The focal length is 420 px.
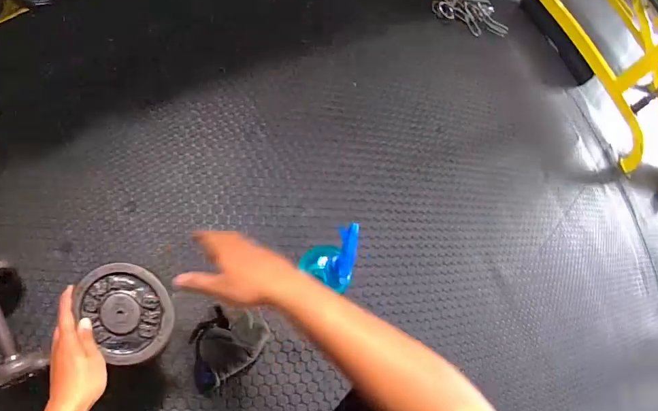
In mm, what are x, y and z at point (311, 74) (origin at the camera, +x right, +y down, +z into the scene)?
(-31, -298, 933)

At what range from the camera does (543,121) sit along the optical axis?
1.262 meters

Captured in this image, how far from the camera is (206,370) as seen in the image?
635 millimetres

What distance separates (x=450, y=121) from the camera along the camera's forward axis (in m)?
1.054

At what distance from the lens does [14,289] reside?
1.721ft

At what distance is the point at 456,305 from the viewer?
2.885ft

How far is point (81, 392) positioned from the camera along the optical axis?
1.187 feet

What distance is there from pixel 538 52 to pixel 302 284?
148.7 centimetres

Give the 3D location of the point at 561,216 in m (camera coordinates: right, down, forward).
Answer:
(0.729, 0.030, 1.149)

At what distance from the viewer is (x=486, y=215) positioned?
1.008 metres

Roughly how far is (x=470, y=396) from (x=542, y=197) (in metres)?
0.967

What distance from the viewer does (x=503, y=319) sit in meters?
0.926

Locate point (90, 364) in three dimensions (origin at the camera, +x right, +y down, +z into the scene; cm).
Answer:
(-25.7, 18.2, 38.9)

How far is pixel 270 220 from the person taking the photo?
78.7cm
